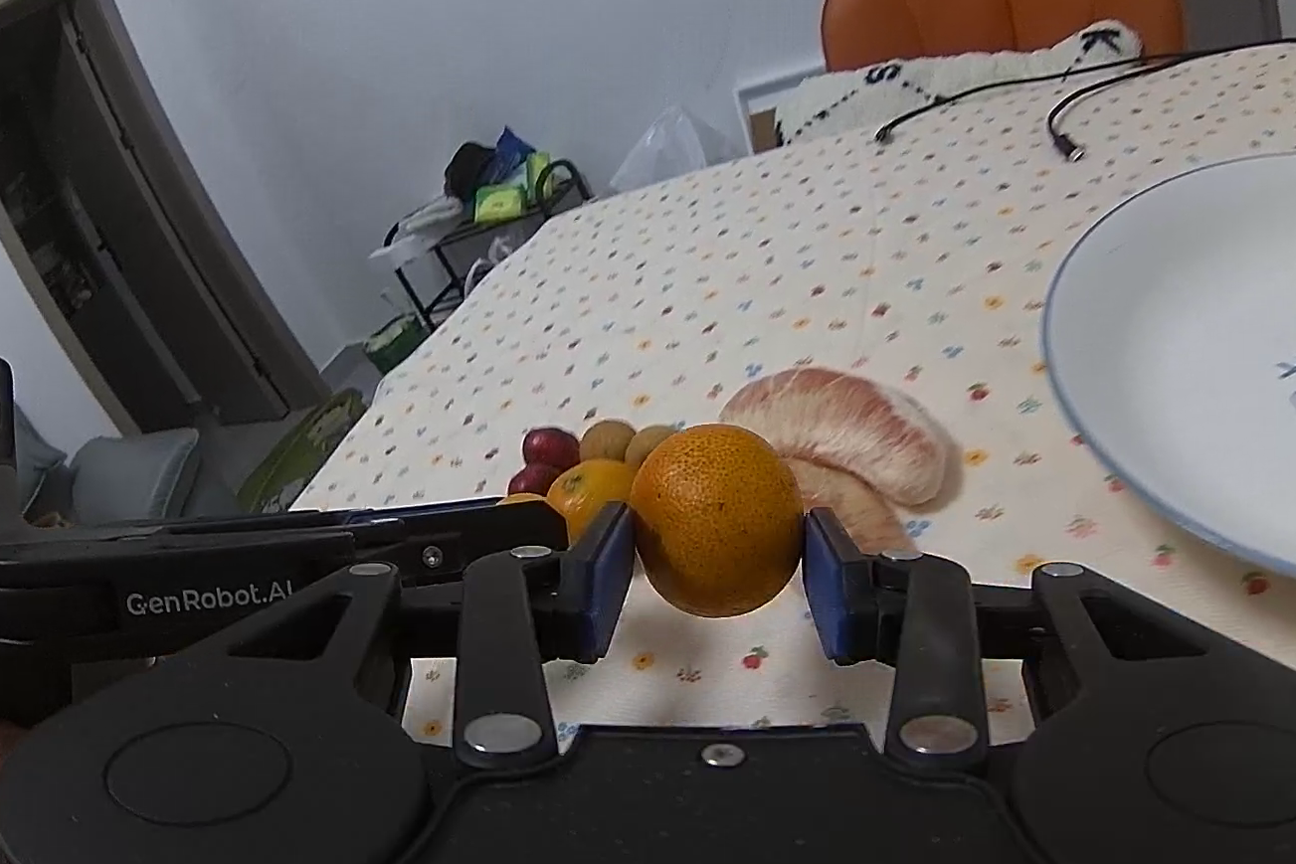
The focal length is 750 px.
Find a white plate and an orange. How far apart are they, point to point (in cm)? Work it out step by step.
White plate: pixel (1273, 338), depth ≈ 20.2 cm
Orange: pixel (714, 500), depth ≈ 13.3 cm
Difference in the image plane ≈ 19.0 cm
Depth difference = 20.2 − 13.3 = 6.9 cm
Straight-line distance = √(difference in the image plane² + depth difference²) = √(19.0² + 6.9²) = 20.2 cm
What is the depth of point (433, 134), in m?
2.010
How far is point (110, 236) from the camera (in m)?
2.354
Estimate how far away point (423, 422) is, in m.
0.402
